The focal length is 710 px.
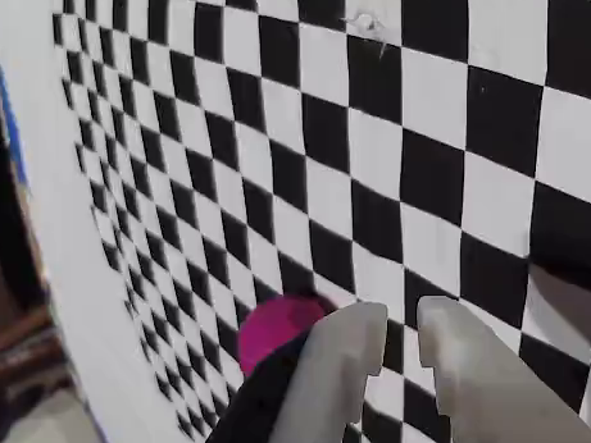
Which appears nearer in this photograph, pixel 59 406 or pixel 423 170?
pixel 423 170

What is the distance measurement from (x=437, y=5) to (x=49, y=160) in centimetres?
39.2

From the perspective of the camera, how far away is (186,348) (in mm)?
362

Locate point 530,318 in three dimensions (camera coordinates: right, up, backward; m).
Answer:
(0.053, -0.022, -0.153)

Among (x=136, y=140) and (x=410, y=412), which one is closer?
(x=410, y=412)

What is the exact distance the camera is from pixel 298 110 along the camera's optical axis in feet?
0.66

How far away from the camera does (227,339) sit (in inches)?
12.16

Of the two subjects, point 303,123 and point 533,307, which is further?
point 303,123

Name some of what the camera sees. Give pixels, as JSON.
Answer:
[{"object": "pink ball", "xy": [278, 328]}]

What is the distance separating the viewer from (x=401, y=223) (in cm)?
17.9

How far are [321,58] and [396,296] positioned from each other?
6.8 cm

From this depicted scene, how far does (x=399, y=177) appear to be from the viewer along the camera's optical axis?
173 mm

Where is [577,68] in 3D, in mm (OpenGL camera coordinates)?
(52, 28, -120)

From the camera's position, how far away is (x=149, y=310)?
15.40 inches

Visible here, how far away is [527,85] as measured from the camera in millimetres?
131

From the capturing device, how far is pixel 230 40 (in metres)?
0.22

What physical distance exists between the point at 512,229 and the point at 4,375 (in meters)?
1.40

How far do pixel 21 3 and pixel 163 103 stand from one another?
230mm
